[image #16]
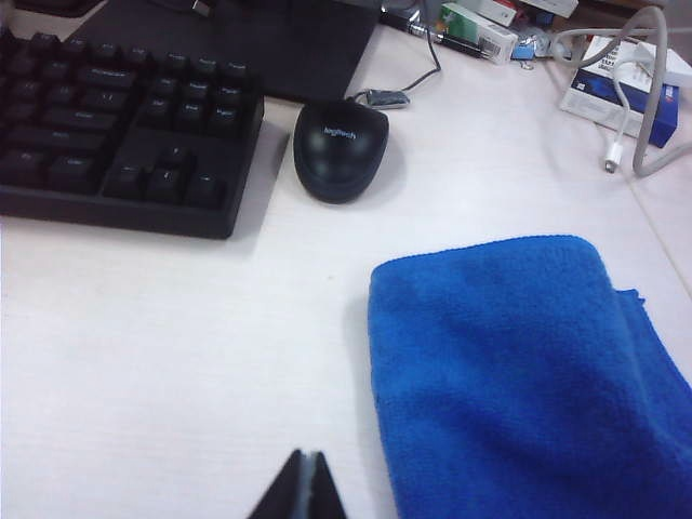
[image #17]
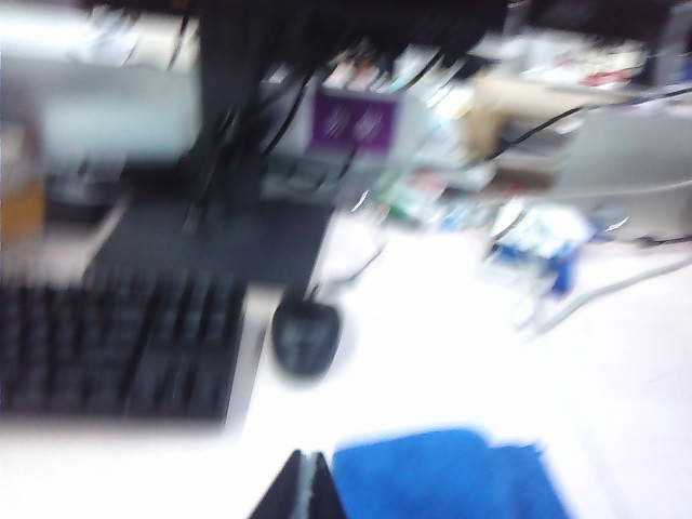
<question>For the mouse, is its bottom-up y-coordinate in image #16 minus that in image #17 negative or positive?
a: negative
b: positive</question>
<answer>b</answer>
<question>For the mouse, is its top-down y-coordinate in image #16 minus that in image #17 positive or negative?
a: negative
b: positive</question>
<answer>a</answer>
